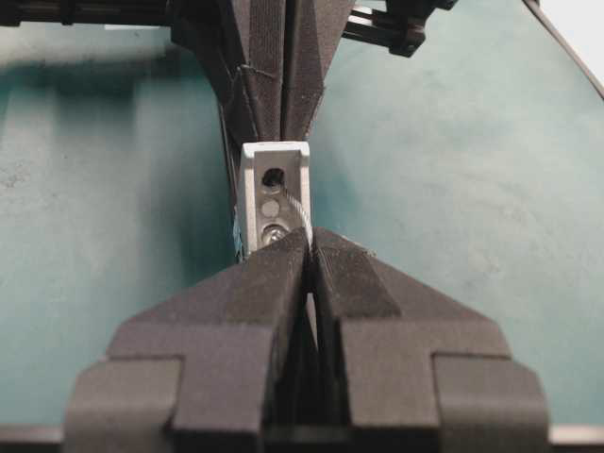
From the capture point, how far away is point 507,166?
0.276 meters

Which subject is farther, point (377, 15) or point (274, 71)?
point (377, 15)

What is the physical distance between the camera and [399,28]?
0.227 metres

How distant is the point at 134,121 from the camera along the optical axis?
0.264 metres

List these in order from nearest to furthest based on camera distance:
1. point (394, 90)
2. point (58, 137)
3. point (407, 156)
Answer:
point (58, 137), point (407, 156), point (394, 90)

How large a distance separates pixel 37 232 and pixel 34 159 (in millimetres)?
40

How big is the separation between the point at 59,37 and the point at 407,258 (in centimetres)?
20.5

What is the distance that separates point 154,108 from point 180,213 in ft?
0.218

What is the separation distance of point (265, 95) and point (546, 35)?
27.2 cm

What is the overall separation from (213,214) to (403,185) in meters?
0.084

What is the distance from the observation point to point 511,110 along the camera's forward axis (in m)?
0.307

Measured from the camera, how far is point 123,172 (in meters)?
0.242

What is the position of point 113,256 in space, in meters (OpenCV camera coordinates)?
(-0.063, 0.012, 0.214)

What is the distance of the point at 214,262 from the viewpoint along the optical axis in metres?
0.218

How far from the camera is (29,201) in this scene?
226 millimetres

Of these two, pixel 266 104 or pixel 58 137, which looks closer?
pixel 266 104

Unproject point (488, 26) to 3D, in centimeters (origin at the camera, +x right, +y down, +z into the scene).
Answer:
(12.0, -11.9, 36.5)

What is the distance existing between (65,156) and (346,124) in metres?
0.126

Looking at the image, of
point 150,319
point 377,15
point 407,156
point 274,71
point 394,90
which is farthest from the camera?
point 394,90

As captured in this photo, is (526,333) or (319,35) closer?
(526,333)

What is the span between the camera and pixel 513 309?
0.102 m

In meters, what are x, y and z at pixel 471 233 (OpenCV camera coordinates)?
(0.073, 0.005, 0.245)

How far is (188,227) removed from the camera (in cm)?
22.7
